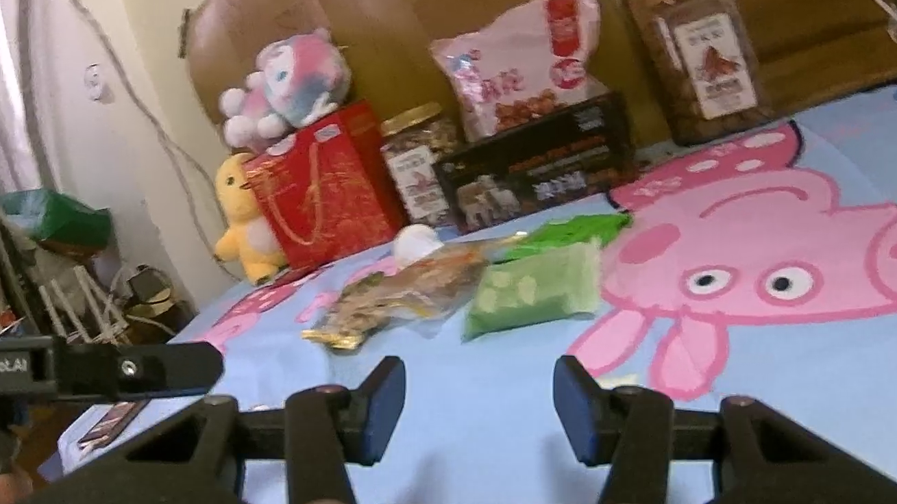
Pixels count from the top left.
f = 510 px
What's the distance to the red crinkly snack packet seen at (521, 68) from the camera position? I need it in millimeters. Measured from the camera, the red crinkly snack packet seen at (521, 68) is 616mm away.
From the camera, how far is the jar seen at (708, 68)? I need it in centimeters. Seen from the camera, the jar seen at (708, 68) lies at a depth of 45cm.
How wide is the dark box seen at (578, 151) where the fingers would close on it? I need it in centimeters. The dark box seen at (578, 151) is approximately 8cm in width.
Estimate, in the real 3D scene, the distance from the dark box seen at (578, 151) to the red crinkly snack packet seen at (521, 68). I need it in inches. The 3D distance between the dark box seen at (578, 151) and the red crinkly snack packet seen at (521, 68) comes to 8in.
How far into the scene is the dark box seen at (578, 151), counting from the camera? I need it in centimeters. In camera coordinates, the dark box seen at (578, 151) has a depth of 47cm.
